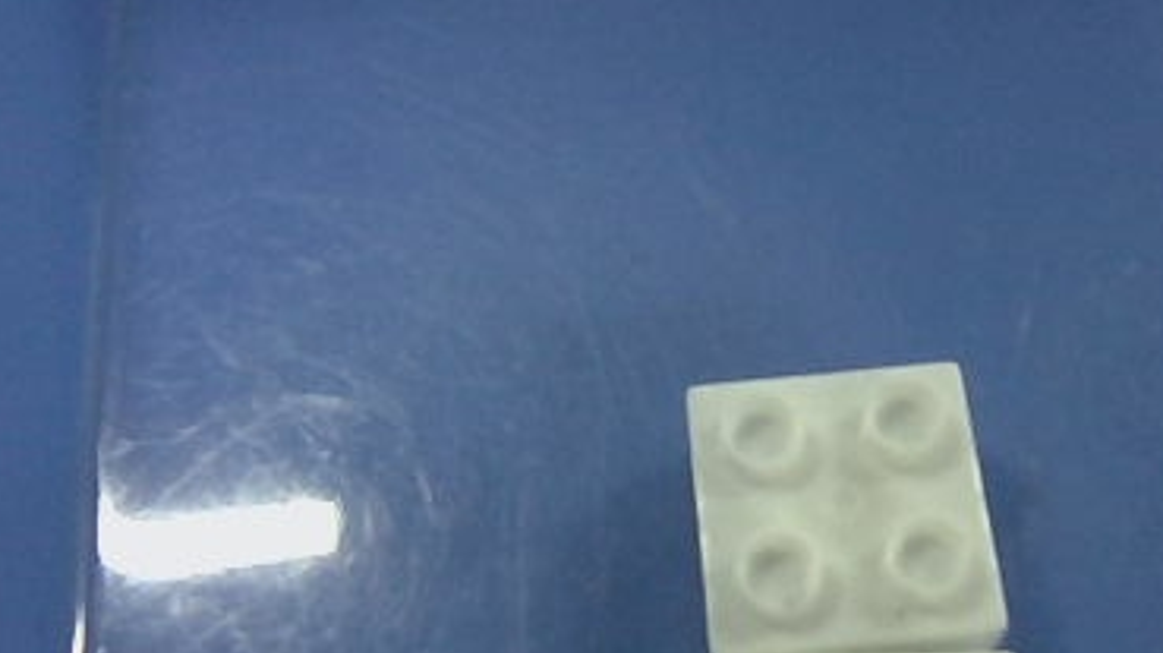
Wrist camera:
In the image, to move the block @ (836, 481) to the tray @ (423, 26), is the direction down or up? up
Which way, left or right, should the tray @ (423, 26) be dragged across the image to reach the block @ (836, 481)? right
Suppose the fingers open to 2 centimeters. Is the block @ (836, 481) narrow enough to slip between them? no
